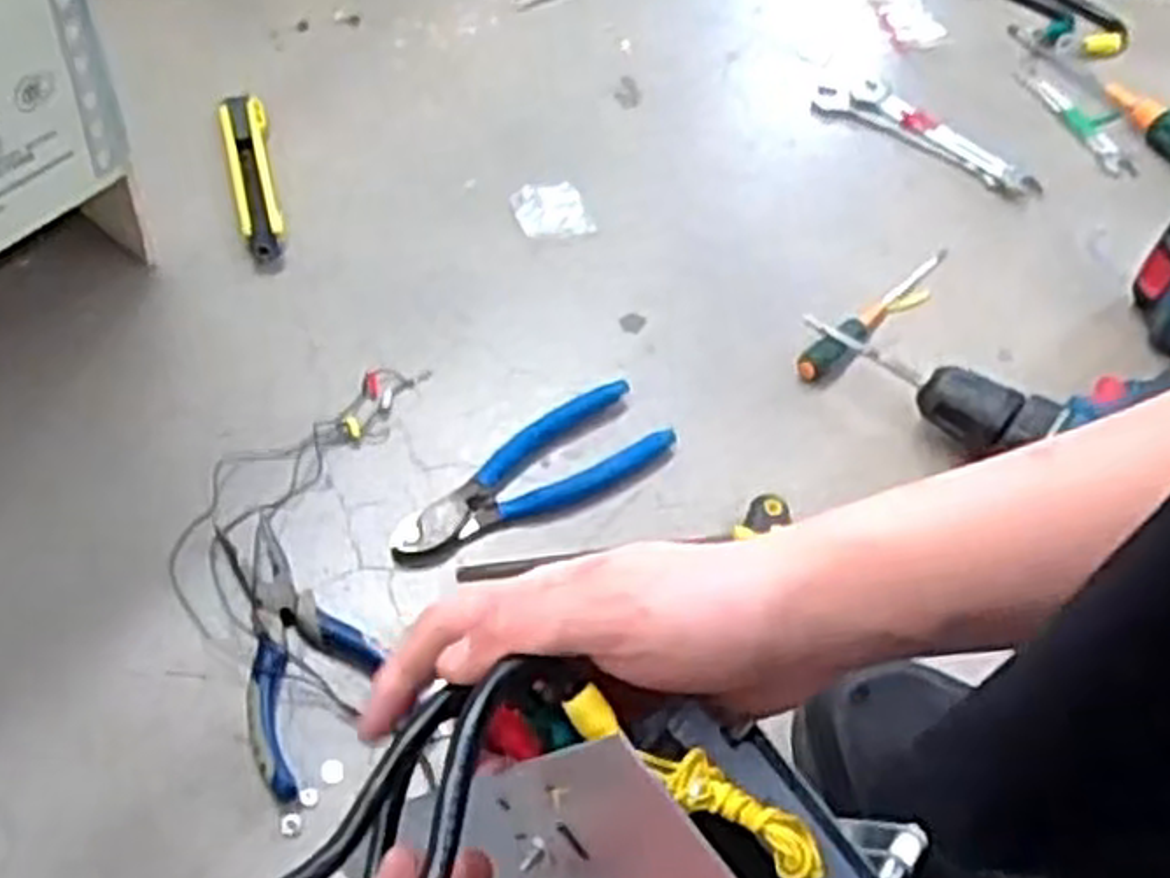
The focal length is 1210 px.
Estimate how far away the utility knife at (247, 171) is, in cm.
80.4
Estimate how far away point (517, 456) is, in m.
0.655
